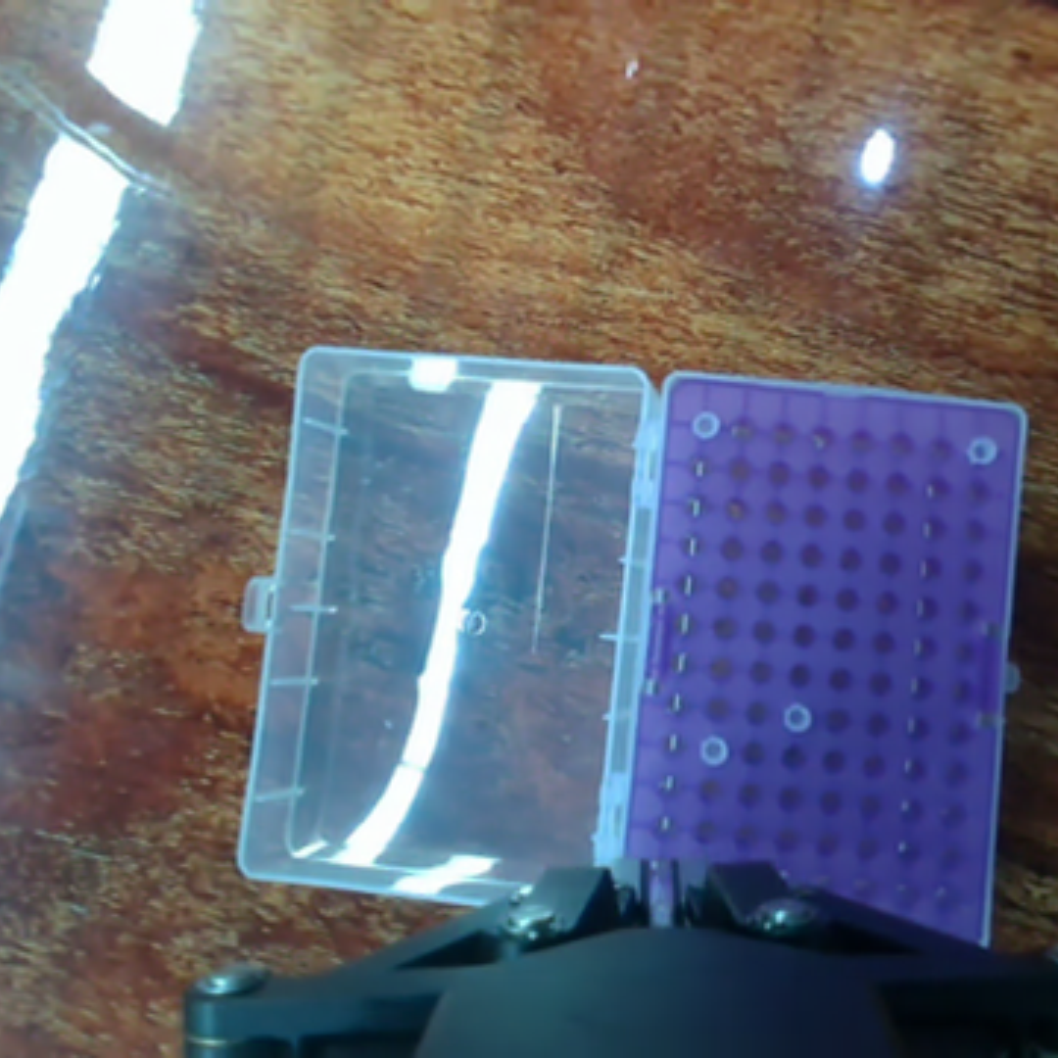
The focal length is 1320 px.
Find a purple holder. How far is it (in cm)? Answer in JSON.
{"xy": [821, 724], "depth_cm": 29.2}
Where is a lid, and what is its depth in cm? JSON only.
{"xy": [433, 606], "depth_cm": 33.6}
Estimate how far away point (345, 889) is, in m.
0.321
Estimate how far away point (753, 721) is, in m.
0.292
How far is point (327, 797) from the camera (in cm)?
33.2
